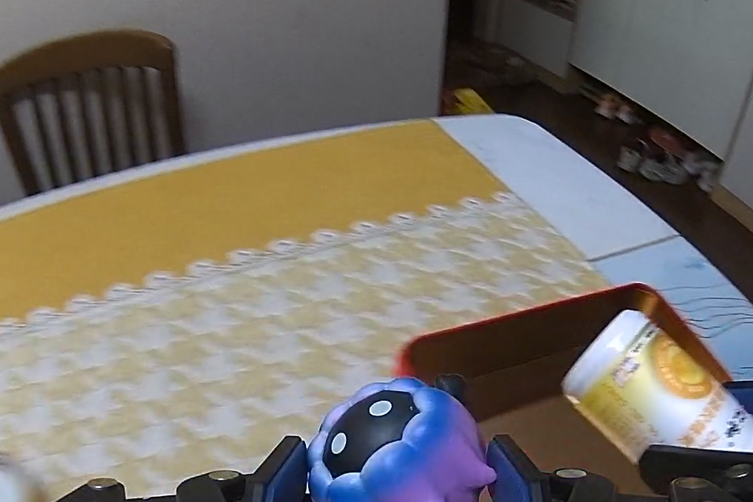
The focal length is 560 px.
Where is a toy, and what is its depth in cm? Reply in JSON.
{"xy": [400, 471], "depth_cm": 12.3}
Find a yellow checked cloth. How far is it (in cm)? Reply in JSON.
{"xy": [179, 368], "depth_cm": 35.2}
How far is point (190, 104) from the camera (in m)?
1.122
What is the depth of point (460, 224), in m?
0.475
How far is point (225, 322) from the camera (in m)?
0.383
